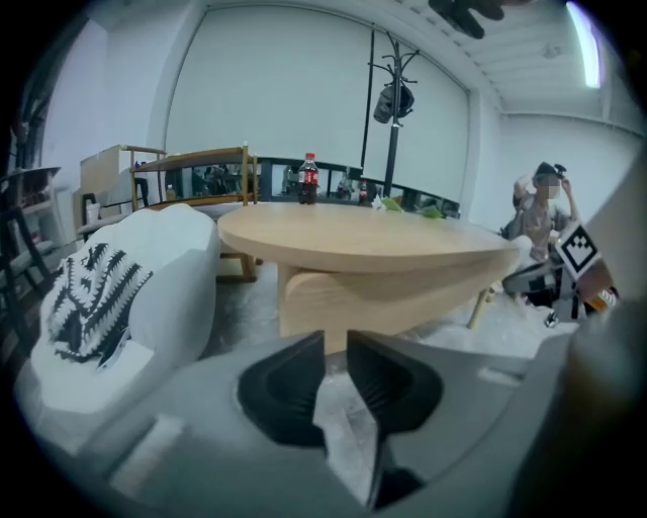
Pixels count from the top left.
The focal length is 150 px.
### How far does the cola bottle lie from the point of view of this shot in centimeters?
around 43 centimeters

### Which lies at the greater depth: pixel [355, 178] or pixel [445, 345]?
pixel [355, 178]

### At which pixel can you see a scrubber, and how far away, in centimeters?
I can't answer that: there isn't a scrubber in the photo.

